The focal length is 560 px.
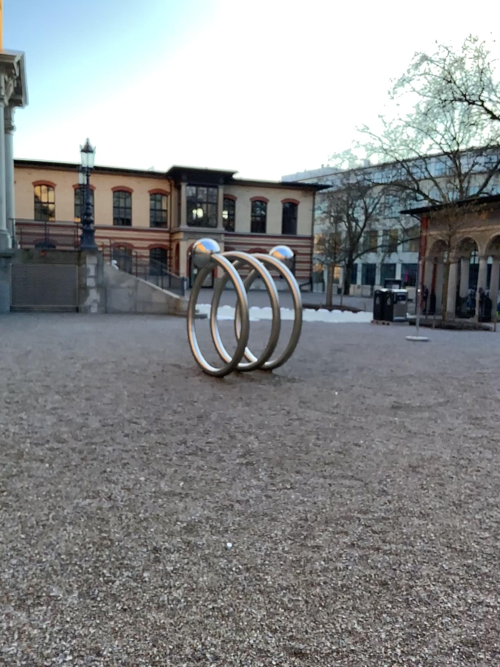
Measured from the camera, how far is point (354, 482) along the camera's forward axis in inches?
173

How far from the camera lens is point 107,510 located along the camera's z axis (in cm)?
368

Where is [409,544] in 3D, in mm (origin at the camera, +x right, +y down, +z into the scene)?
(973, 1328, 3389)

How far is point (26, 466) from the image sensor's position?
4.44 metres

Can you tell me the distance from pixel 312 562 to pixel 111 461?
6.88ft

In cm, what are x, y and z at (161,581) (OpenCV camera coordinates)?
(-45, 132, 288)

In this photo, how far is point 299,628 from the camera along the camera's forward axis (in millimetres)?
2561

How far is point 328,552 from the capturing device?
3.25 m

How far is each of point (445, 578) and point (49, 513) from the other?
2.45m

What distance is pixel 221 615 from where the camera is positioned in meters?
2.63

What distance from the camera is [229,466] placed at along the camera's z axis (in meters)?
4.62

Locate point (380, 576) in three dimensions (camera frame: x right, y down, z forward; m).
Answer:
(0.71, 1.35, 3.02)

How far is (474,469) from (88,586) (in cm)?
335

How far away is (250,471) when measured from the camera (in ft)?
14.9

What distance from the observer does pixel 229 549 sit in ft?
10.6
